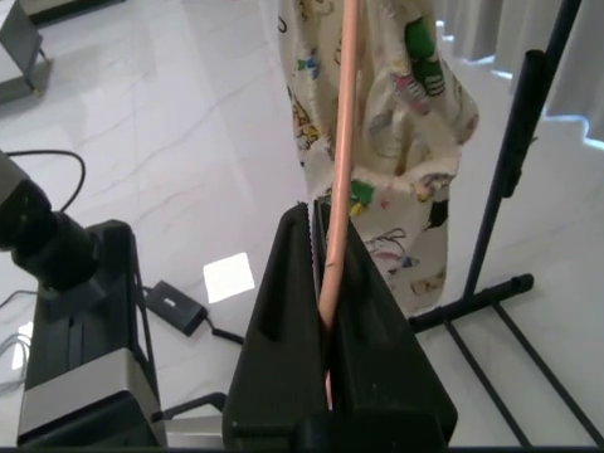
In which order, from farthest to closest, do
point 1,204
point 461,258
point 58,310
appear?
point 461,258, point 58,310, point 1,204

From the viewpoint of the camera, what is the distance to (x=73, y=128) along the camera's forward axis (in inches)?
83.50

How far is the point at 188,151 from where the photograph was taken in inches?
69.87

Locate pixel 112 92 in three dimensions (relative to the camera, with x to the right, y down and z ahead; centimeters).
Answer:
(-108.5, -77.1, 227.9)

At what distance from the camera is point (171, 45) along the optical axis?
97.55 inches

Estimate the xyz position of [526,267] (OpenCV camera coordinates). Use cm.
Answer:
(64.5, 11.7, 120.5)

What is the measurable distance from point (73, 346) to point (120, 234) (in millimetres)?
158

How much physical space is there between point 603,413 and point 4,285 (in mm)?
1877

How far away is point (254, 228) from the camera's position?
143.6 cm

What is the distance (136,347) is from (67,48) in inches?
125.30

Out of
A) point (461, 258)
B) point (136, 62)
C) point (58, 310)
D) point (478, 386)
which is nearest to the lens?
point (58, 310)

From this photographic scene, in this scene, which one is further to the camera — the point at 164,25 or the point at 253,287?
the point at 164,25

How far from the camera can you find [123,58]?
2.525 meters

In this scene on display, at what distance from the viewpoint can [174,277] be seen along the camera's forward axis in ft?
4.453

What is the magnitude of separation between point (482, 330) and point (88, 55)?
2.875m

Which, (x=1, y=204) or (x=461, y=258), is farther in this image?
(x=461, y=258)

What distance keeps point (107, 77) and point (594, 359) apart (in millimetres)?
2651

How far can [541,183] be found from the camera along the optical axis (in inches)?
54.34

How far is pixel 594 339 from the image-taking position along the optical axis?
3.449ft

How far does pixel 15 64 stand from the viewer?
2.194 meters

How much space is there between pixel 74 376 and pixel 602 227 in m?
1.400

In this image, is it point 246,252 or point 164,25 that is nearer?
point 246,252

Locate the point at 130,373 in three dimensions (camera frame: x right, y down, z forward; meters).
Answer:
(-0.184, 0.157, 0.426)
